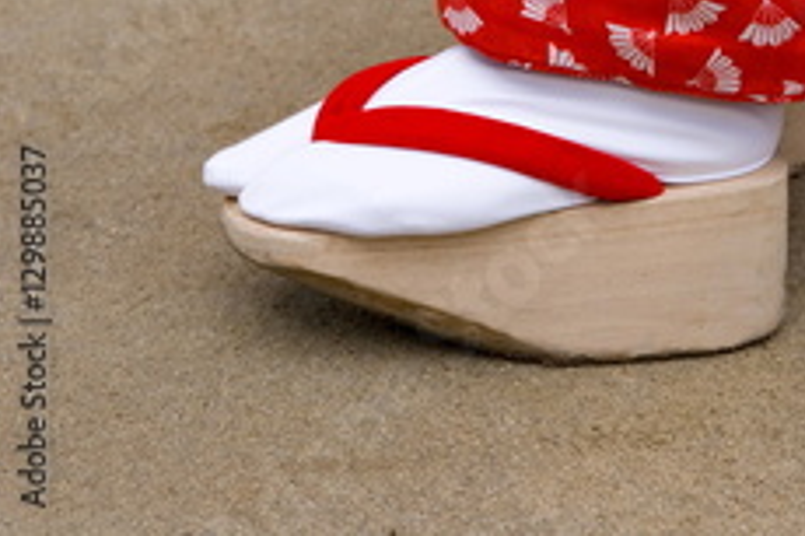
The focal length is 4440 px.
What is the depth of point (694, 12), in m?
1.77
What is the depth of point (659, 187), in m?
1.80
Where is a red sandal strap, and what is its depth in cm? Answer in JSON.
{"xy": [474, 141], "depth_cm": 179.1}
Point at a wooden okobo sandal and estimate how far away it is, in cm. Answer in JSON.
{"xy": [568, 253], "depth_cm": 179.9}
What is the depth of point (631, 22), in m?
1.77
